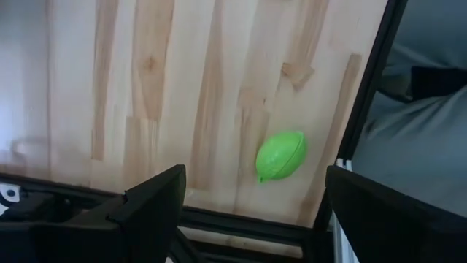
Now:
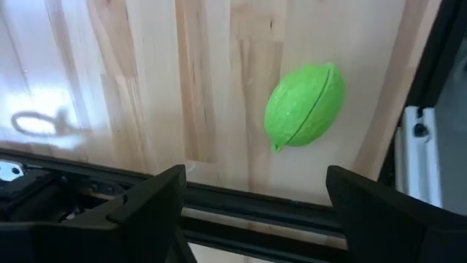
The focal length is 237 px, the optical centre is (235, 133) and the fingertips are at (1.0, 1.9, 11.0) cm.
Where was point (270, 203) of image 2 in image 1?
[248, 221]
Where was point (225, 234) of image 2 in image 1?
[210, 250]
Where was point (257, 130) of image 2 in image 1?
[245, 168]
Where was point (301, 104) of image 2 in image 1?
[285, 153]
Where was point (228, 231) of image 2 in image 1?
[212, 248]
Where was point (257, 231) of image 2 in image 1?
[235, 247]
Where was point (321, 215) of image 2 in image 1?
[285, 230]
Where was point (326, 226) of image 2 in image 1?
[291, 238]
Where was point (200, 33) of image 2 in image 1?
[216, 100]
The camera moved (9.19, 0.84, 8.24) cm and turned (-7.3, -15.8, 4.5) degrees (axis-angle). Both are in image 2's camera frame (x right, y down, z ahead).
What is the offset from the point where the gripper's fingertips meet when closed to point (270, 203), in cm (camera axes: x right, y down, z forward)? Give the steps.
Same point in image 1: (248, 221)
Lens distortion: small
With the camera's turn undone = (248, 221) rotated by (7.3, 15.8, -4.5) degrees = (320, 188)
Parallax in x = 320 - 270 = 50 px
Pixels from centre = 320 - 235 = 85 px
Depth = (focal length * move right - pixels from centre * move ahead) / parallax = (237 * 9.19 - 85 * 8.24) / 50 = (2178.03 - 700.4) / 50 = 1477.63 / 50 = 29.6 cm
Right of the camera = (x - centre x) * depth / focal length = (270 - 235) * 29.6 / 237 = 4.4 cm
Down from the camera = (y - centre y) * depth / focal length = (203 - 133) * 29.6 / 237 = 8.7 cm
Offset = (right, down, depth) - fingertips = (4.4, 8.7, 29.6) - (1.0, 1.9, 11.0) = (3.4, 6.8, 18.6) cm
Between the fingers? no
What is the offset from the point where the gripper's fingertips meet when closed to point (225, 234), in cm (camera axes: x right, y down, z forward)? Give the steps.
Same point in image 1: (210, 250)
Lens distortion: small
With the camera's turn undone = (210, 250) rotated by (7.3, 15.8, -4.5) degrees = (283, 215)
Parallax in x = 283 - 225 = 58 px
Pixels from centre = 283 - 235 = 48 px
Depth = (focal length * move right - pixels from centre * move ahead) / parallax = (237 * 9.19 - 48 * 8.24) / 58 = (2178.03 - 395.52) / 58 = 1782.51 / 58 = 30.7 cm
Right of the camera = (x - centre x) * depth / focal length = (225 - 235) * 30.7 / 237 = -1.3 cm
Down from the camera = (y - centre y) * depth / focal length = (234 - 133) * 30.7 / 237 = 13.1 cm
Offset = (right, down, depth) - fingertips = (-1.3, 13.1, 30.7) - (1.0, 1.9, 11.0) = (-2.3, 11.2, 19.7) cm
Between the fingers? no
